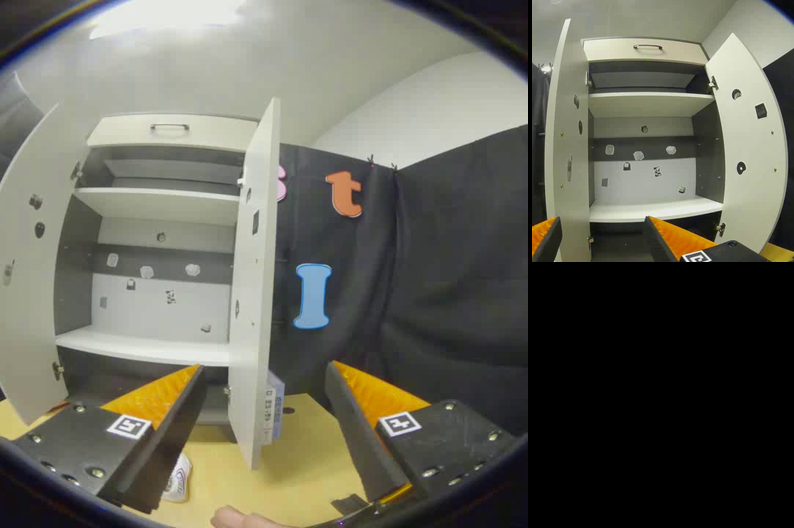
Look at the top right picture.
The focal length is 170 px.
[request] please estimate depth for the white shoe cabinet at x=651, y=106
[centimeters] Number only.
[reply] 69.7
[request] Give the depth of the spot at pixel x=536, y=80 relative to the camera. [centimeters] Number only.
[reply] 83.5
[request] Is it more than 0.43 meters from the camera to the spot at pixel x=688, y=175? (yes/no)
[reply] Yes.
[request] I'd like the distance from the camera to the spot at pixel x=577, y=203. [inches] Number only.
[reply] 11.3
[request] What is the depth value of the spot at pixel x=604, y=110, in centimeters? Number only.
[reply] 67.2
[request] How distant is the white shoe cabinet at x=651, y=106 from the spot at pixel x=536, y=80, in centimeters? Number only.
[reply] 84.6
